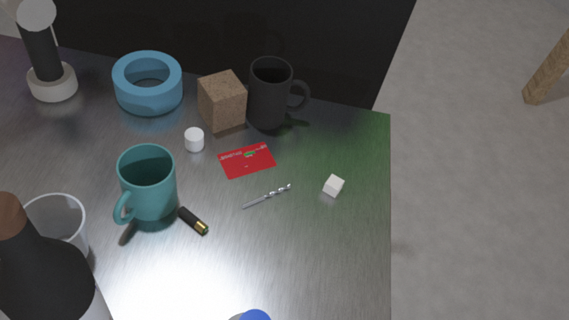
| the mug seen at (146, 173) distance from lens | 68.4 centimetres |
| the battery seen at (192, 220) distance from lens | 65.1 centimetres |
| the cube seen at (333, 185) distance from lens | 71.1 centimetres |
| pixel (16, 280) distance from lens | 35.7 centimetres |
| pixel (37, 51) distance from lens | 69.8 centimetres |
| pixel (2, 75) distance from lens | 78.8 centimetres |
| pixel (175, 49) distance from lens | 106.3 centimetres |
